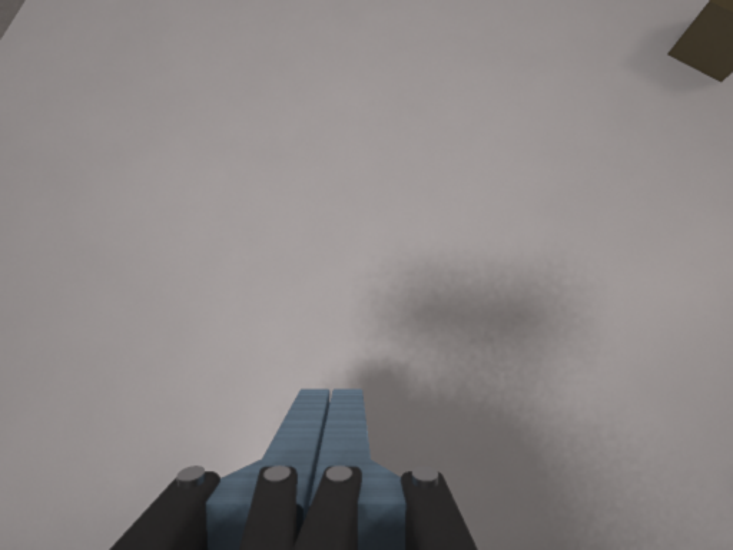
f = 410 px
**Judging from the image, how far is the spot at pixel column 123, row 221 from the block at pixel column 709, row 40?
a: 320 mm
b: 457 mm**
a

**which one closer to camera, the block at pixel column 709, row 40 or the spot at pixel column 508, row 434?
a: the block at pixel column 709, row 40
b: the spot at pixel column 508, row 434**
b

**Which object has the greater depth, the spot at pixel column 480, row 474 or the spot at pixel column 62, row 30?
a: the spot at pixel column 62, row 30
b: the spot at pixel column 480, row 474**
a

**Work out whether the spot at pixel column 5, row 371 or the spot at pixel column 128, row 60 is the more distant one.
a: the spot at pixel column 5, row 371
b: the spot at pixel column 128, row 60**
b

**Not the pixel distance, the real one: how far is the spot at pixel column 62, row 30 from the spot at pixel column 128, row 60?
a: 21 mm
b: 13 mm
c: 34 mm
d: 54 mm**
d

